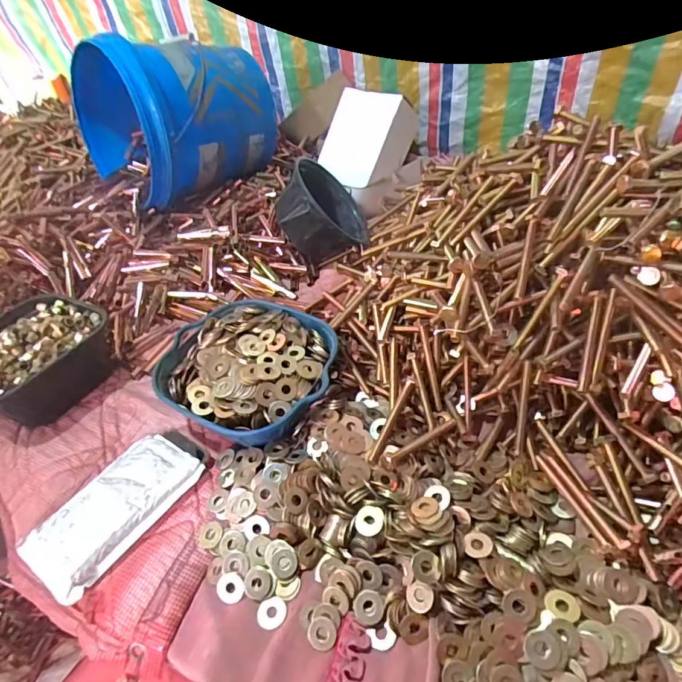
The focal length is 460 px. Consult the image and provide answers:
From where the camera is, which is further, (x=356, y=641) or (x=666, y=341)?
(x=666, y=341)

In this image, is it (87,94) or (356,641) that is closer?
(356,641)

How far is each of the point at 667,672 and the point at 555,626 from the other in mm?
86

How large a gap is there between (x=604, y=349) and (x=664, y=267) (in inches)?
3.42

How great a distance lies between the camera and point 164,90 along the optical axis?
700mm

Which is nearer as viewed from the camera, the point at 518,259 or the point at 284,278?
the point at 518,259

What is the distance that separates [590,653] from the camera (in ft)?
1.110

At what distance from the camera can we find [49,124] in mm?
1039

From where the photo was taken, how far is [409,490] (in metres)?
0.436

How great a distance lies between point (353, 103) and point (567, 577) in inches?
30.69

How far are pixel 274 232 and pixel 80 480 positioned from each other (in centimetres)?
48.2

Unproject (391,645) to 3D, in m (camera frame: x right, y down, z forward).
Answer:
(0.041, 0.247, 0.373)

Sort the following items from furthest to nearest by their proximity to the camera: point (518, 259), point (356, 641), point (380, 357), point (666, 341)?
point (380, 357), point (518, 259), point (666, 341), point (356, 641)

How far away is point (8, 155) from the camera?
99.0cm

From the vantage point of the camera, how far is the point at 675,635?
355mm

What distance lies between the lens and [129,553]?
43.9 centimetres

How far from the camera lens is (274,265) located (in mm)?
741

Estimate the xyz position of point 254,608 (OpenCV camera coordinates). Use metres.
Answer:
(-0.078, 0.240, 0.412)

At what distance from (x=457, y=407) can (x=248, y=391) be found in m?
0.244

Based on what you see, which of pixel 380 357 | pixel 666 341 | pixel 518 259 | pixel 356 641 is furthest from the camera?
pixel 380 357

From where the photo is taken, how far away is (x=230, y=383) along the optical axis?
1.604 feet

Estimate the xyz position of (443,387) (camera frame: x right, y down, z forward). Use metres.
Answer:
(0.119, 0.054, 0.534)

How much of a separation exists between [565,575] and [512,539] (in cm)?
4.8
